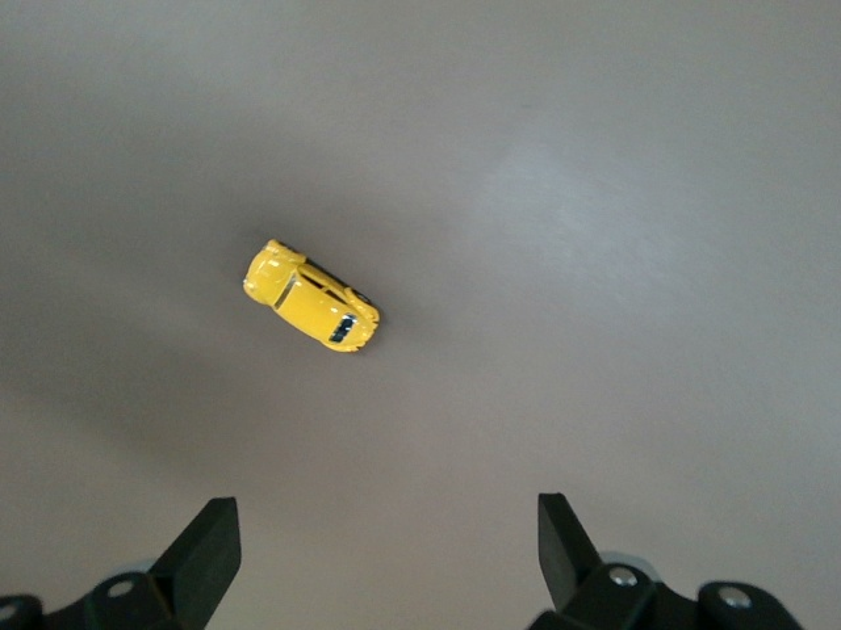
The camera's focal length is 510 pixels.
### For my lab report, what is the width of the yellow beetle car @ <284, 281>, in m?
Around 0.046 meters across.

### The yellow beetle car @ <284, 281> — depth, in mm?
Looks like 360 millimeters.

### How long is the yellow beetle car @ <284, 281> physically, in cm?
About 10.1 centimeters, I think.

